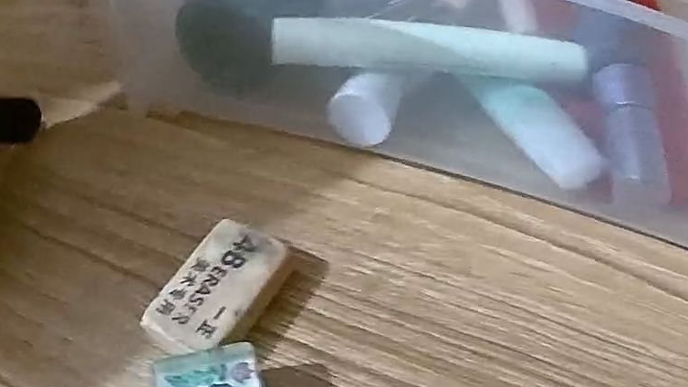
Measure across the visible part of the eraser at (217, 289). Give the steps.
Physical size ≈ 2.6 cm
Edge pixels: (183, 263), (257, 321)
Size in the image = √((257 - 183)² + (321 - 263)²) = 94 px
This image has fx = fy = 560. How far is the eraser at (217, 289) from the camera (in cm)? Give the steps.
Distance = focal length · physical size / size in the image = 560 · 2.6 / 94 = 15.5 cm
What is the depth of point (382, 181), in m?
0.177
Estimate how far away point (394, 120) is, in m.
0.166
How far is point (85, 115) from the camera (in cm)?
21.4
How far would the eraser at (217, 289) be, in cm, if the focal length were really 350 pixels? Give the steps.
Distance = focal length · physical size / size in the image = 350 · 2.6 / 94 = 9.7 cm
